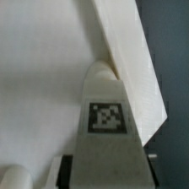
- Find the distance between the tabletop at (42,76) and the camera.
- The tabletop at (42,76) sits about 5.2 in away.
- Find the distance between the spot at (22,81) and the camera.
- The spot at (22,81) sits about 5.1 in away.
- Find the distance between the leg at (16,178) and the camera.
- The leg at (16,178) sits about 5.4 in away.
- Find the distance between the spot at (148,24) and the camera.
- The spot at (148,24) sits about 5.3 in away.
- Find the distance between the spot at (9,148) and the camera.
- The spot at (9,148) sits about 5.6 in away.
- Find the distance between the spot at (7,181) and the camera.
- The spot at (7,181) sits about 5.3 in away.
